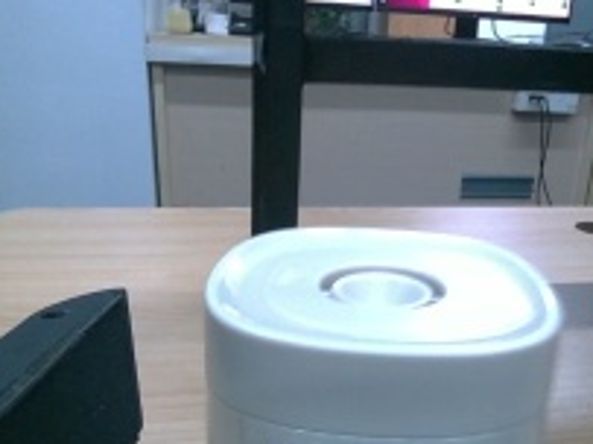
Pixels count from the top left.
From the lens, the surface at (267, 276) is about 4 in away.
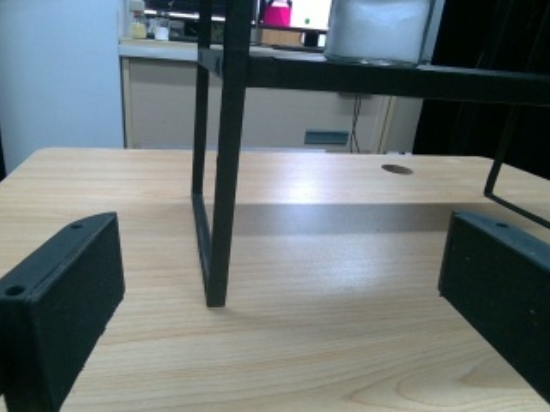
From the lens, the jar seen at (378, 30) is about 9 in away.
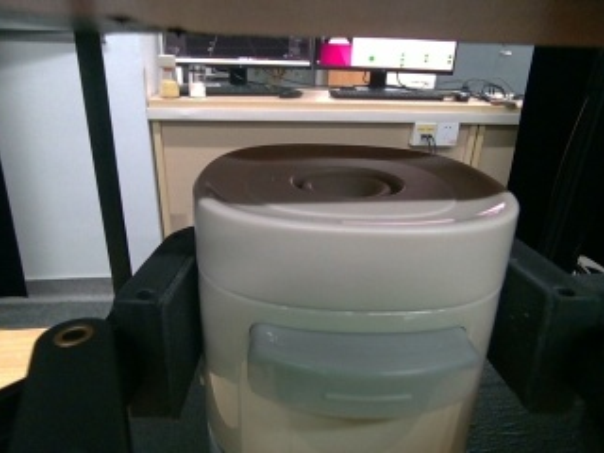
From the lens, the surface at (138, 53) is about 51 in away.
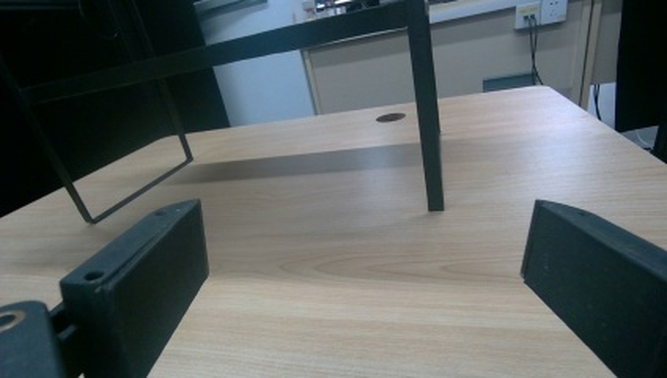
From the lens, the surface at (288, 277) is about 9 in away.
